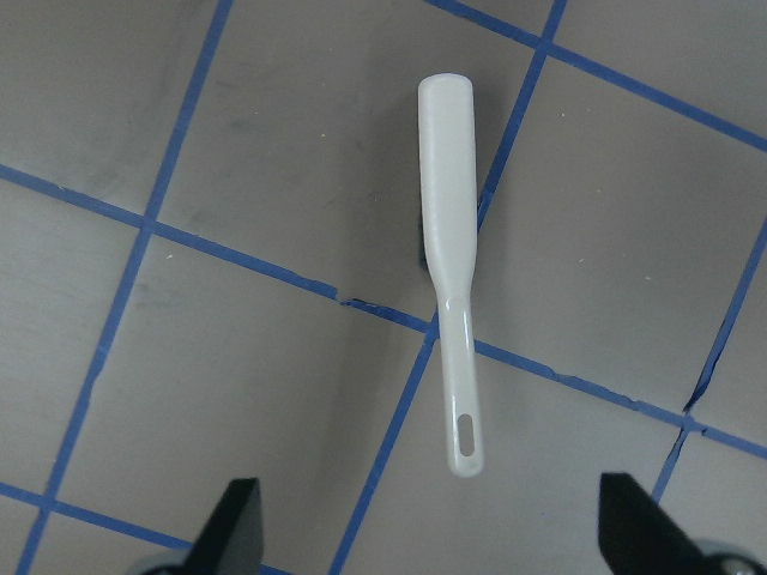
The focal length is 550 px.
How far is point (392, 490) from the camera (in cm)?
46.5
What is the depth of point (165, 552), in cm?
45.6
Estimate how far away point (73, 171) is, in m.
0.415
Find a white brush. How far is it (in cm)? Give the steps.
Location: (446, 101)
Endpoints: (444, 74), (460, 475)
Span in the image = √((460 - 444)² + (475 - 74)²) = 401 px
Real span ≈ 27.2 cm
Distance from the camera = focal length · real span / span in the image = 550 · 27.2 / 401 = 37.3 cm
